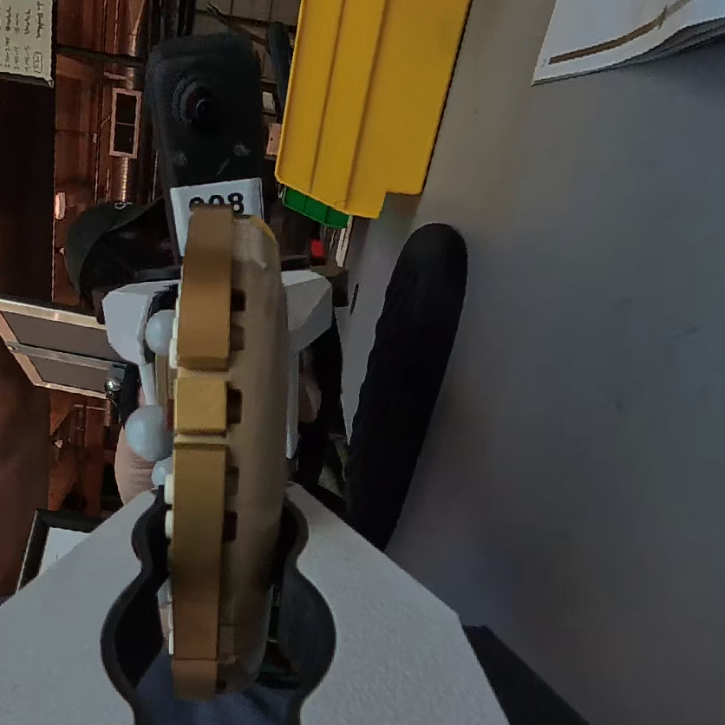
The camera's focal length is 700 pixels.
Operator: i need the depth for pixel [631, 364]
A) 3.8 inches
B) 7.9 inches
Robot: B
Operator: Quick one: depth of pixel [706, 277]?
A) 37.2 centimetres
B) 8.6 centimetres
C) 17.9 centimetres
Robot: C
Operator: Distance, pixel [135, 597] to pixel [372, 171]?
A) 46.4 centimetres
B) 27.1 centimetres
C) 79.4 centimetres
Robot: A
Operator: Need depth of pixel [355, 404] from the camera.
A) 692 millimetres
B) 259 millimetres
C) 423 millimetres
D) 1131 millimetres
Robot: A
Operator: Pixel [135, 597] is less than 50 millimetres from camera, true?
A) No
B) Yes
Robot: A
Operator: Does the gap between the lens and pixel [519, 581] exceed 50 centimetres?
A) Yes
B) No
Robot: B
